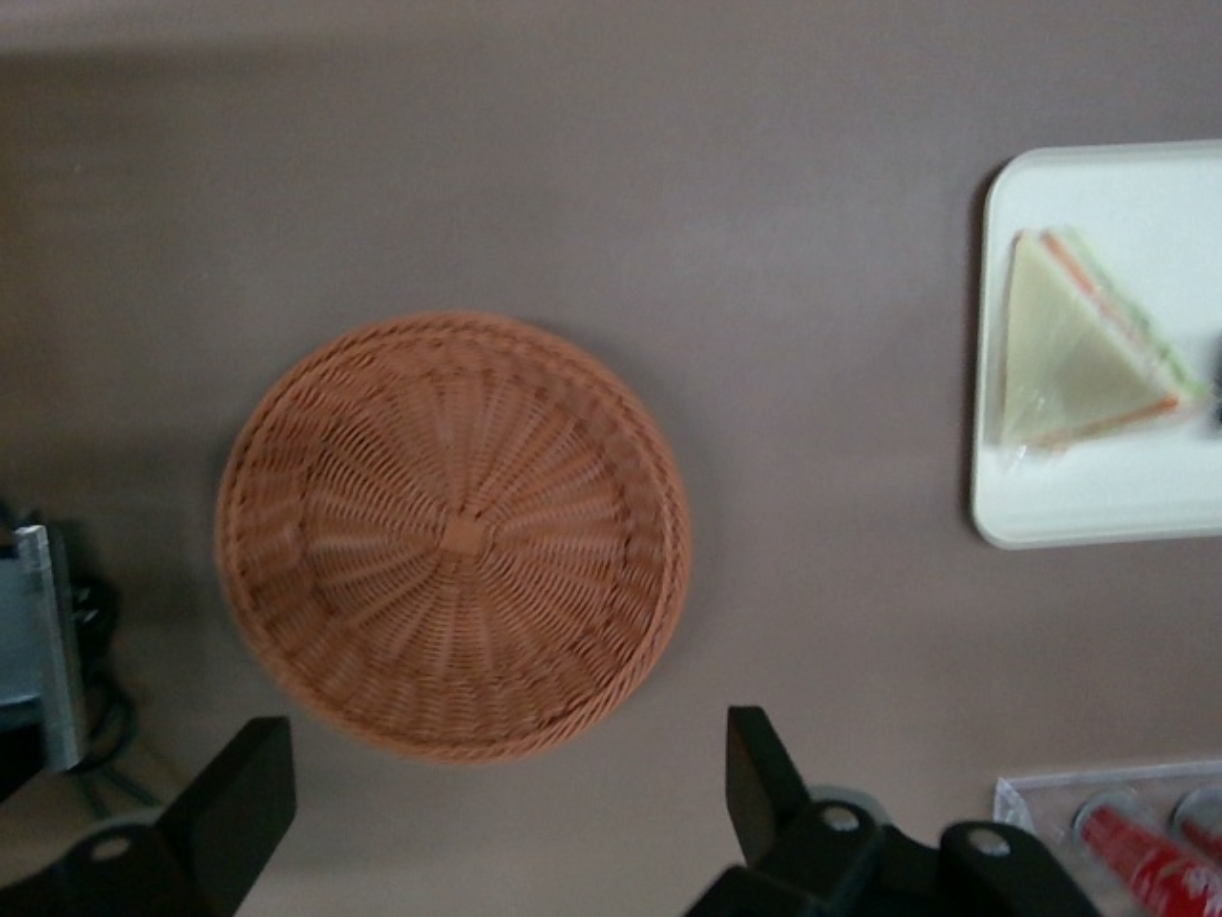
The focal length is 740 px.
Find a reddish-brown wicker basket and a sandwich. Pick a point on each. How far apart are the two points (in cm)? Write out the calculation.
Reddish-brown wicker basket: at (453, 535), depth ~ 50.3 cm
Sandwich: at (1079, 344), depth ~ 50.9 cm
Difference in the image plane ~ 45.1 cm
Depth difference = 50.9 - 50.3 = 0.6 cm
Straight-line distance = sqrt(difference in the image plane**2 + depth difference**2) = sqrt(45.1**2 + 0.6**2) = 45.1 cm
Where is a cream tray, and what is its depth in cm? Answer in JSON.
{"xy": [1091, 503], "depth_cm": 53.3}
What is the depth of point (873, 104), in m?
0.47
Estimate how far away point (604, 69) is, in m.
0.46
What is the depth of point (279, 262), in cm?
47.1
